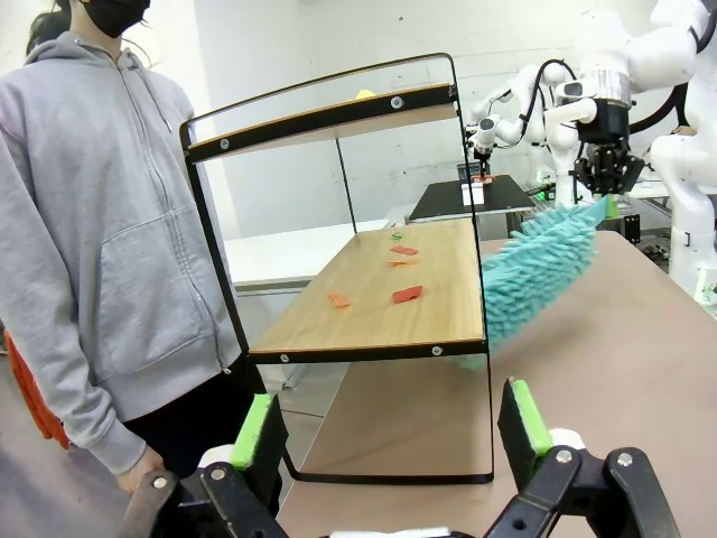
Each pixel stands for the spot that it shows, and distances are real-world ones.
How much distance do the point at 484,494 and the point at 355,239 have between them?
423 mm

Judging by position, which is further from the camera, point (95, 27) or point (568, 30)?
point (568, 30)

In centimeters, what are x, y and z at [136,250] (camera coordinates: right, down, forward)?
(-30.2, -3.4, 49.0)

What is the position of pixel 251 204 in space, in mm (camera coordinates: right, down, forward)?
(-567, -371, 2051)

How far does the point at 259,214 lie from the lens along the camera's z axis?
2.113 m

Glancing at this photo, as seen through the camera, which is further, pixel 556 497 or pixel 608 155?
pixel 608 155

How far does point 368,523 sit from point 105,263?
0.436 metres

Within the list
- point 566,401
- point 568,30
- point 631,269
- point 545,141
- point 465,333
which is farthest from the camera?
point 568,30

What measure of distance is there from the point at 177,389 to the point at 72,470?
1.905 m

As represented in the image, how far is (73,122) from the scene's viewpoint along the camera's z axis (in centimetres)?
40.2

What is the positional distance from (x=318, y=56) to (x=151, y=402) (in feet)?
11.130

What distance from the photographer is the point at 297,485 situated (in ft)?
1.248

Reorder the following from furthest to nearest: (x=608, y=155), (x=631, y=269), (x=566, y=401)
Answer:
(x=631, y=269)
(x=608, y=155)
(x=566, y=401)

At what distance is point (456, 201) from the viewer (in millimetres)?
2086

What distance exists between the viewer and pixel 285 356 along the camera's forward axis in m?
0.332

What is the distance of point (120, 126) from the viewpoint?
0.474 m

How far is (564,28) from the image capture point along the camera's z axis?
265.2 centimetres

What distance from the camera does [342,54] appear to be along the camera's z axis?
3149 mm

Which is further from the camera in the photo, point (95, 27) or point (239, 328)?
point (95, 27)

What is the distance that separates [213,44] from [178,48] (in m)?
0.192

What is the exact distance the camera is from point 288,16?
2.758 meters

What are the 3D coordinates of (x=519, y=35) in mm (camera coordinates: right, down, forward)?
(1325, -1998, 2785)

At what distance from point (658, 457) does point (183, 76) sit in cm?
219.6
